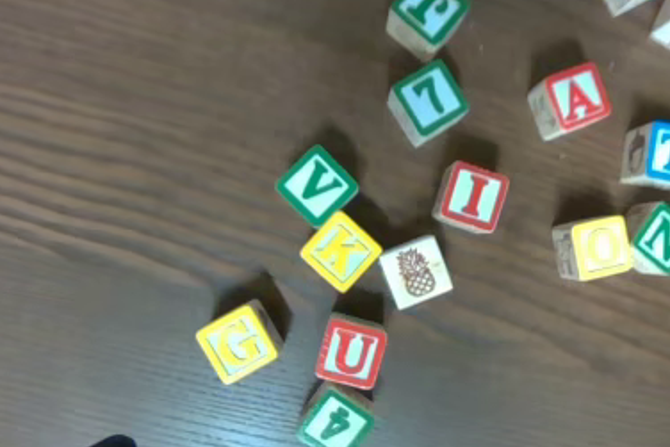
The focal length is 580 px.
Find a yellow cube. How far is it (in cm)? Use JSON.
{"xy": [592, 246], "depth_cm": 30.5}
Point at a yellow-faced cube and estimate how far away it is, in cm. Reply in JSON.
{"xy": [339, 250], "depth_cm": 28.7}
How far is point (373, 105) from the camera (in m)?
0.316
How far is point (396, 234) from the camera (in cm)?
32.1
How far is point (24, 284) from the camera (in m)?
0.296
